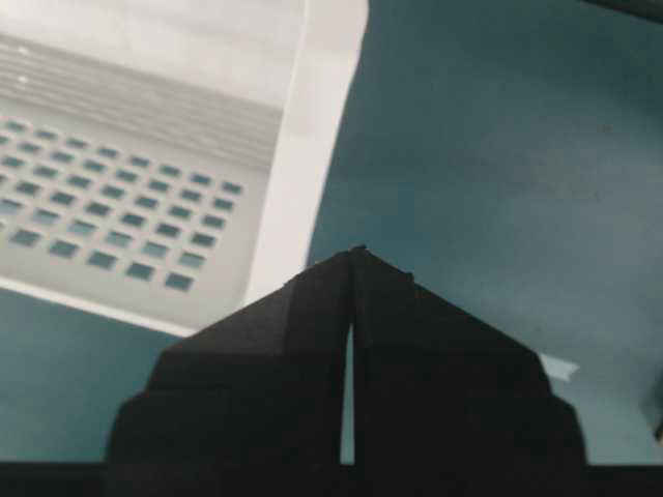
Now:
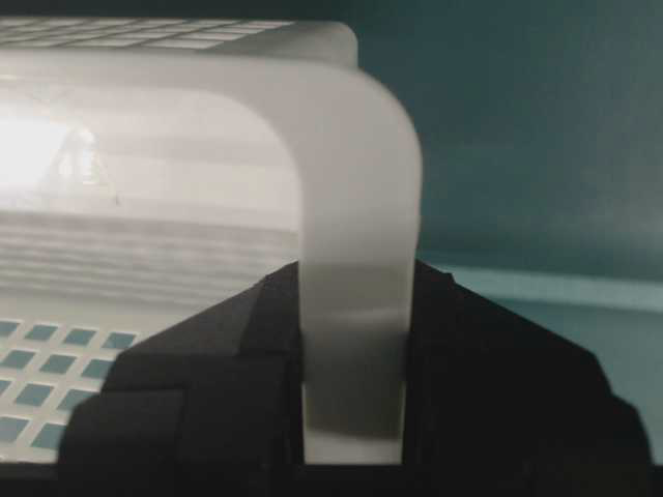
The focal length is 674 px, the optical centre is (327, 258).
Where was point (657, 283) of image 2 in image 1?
hidden
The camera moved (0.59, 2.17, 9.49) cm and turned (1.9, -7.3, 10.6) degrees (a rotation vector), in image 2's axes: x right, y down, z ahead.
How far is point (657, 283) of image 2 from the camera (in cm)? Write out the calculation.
Same point in image 1: hidden, so can't triangulate
Depth by eye ≈ 25.7 cm
